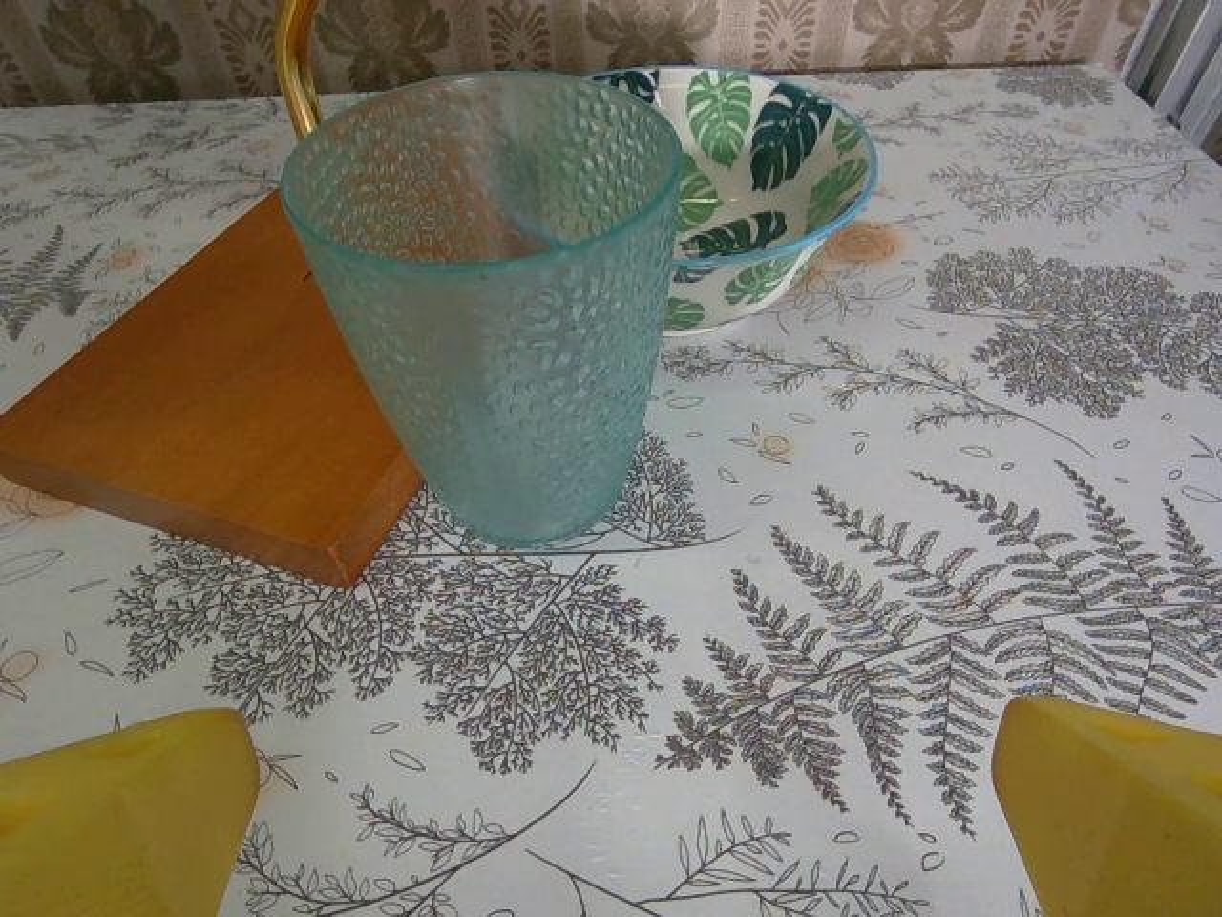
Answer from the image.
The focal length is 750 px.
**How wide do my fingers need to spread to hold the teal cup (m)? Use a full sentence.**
In reality, the teal cup is 0.068 metres wide.

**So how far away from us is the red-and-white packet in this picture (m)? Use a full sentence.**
The camera can't see the red-and-white packet from here.

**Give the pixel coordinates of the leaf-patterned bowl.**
764,172

